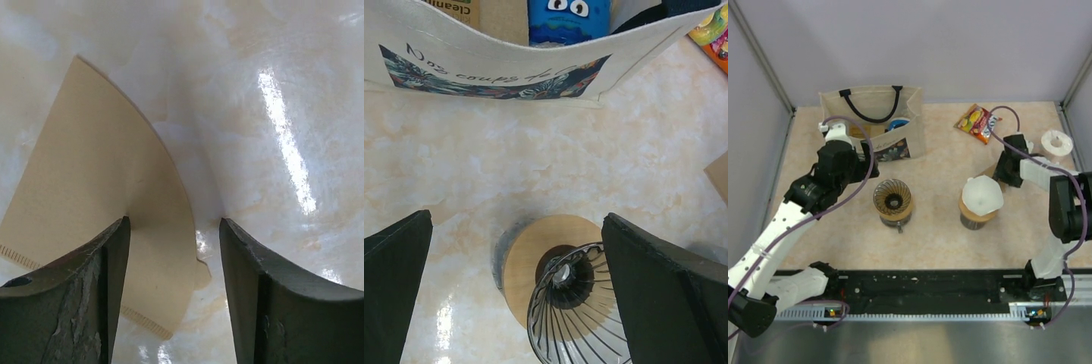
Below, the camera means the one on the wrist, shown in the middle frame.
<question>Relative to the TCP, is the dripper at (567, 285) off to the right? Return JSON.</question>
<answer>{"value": true}</answer>
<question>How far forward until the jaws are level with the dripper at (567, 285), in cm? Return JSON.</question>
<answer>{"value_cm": 3.0}</answer>
